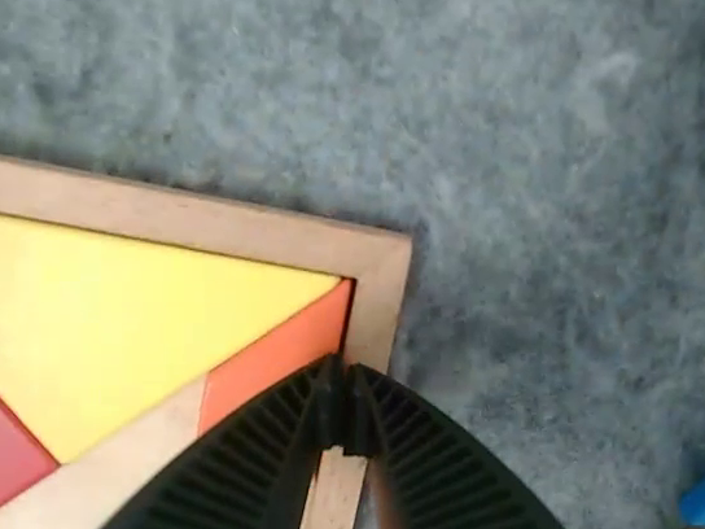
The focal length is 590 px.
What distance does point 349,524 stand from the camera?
129 mm

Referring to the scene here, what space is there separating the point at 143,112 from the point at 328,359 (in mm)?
62

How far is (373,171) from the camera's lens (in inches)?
4.83

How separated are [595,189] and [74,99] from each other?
0.108 meters

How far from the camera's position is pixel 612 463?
0.451ft

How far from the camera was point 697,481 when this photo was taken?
0.138m

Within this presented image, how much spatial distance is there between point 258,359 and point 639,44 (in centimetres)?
10.0

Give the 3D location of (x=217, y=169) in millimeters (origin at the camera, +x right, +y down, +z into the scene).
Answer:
(-28, -20, 122)

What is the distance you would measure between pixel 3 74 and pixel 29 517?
0.094 metres

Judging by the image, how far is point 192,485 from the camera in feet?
0.286

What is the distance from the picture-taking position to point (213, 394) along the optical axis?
0.123m

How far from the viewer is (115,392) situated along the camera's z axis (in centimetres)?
12.1

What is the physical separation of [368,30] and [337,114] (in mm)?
17

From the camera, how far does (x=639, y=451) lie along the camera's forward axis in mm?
137

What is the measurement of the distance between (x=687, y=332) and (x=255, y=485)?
101 millimetres

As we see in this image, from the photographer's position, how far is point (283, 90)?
119 mm

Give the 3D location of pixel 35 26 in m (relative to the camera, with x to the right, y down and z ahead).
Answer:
(-0.061, -0.046, 0.116)

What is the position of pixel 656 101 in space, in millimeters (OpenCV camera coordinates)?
(62, -33, 121)
